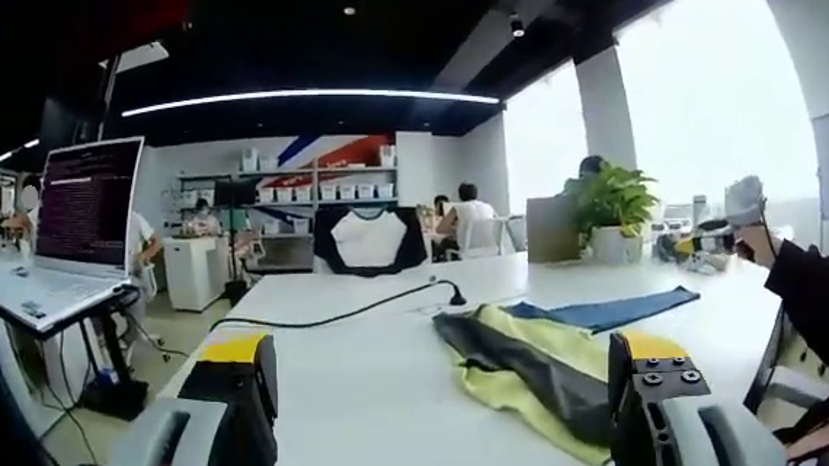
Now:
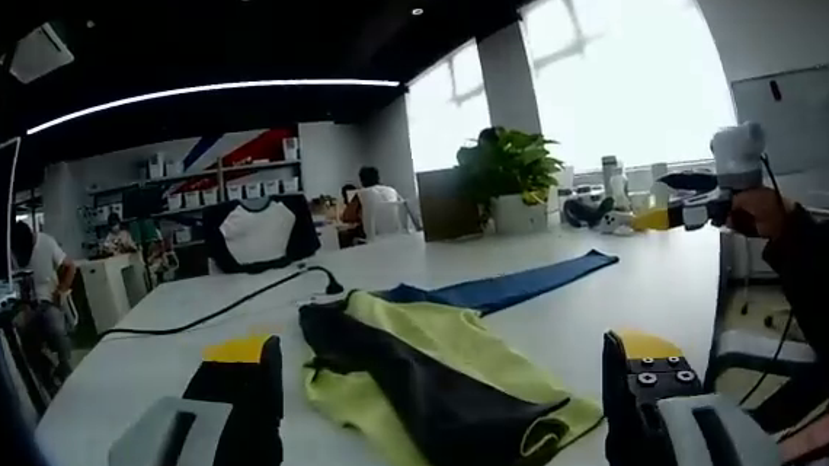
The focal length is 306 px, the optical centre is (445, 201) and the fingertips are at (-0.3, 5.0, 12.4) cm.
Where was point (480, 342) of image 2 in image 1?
[595, 354]
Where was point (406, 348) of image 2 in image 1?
[542, 355]
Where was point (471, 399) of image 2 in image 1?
[595, 391]
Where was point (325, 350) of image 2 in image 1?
[470, 352]
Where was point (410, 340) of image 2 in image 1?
[544, 348]
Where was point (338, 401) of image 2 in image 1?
[492, 391]
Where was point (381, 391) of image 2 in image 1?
[526, 384]
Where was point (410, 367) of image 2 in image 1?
[549, 368]
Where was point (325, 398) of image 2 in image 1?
[479, 389]
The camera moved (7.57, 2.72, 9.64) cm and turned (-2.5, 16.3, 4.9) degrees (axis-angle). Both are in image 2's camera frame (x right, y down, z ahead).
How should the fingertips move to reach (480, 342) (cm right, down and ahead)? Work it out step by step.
Same point in image 1: (595, 354)
Lens distortion: too large to triangulate
Depth ≈ 29.9 cm
Right of the camera ≈ 3.7 cm
Down from the camera ≈ 14.9 cm
Offset = (right, down, depth) - fingertips = (3.7, 14.9, 29.9) - (-0.3, 5.0, 12.4) = (4.0, 9.9, 17.5) cm
Would closing now pinch that exact spot? no
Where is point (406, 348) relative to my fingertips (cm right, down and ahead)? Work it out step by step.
Same point in image 1: (542, 355)
Lens distortion: too large to triangulate
Depth ≈ 27.4 cm
Right of the camera ≈ -3.9 cm
Down from the camera ≈ 14.4 cm
Offset = (right, down, depth) - fingertips = (-3.9, 14.4, 27.4) - (-0.3, 5.0, 12.4) = (-3.6, 9.4, 15.0) cm
Would closing now pinch that exact spot? no
